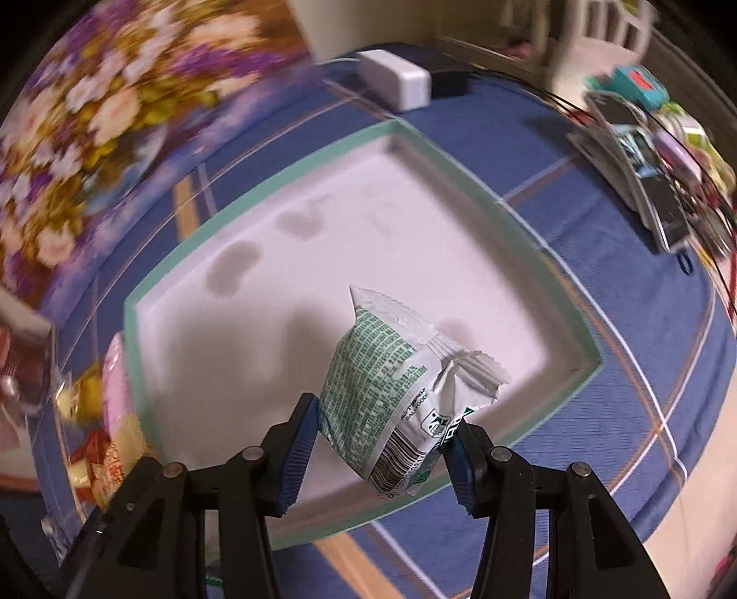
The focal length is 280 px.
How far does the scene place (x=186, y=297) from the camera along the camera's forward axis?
20.7cm

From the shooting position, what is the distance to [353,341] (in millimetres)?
100

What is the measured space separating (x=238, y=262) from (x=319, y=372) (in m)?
0.114

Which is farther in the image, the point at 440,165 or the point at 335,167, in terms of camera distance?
the point at 335,167

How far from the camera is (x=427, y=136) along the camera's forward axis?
215 mm

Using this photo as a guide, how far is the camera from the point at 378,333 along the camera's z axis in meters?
0.097

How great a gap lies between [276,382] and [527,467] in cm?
15.3

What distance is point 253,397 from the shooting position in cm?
17.4

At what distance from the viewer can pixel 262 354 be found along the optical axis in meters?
0.181

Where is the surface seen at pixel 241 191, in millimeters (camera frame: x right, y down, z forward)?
(-129, -131, 234)

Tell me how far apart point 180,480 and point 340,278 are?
0.499ft

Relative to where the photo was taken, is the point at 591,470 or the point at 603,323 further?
the point at 603,323

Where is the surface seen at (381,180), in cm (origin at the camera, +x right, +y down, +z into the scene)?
(0.6, -11.4, 20.4)

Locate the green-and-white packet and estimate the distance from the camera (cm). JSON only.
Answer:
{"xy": [392, 391], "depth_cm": 8.9}

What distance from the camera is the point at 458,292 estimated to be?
0.170 m

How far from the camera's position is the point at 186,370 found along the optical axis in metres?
0.189

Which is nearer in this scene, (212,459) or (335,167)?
(212,459)

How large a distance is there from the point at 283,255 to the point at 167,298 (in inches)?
5.02
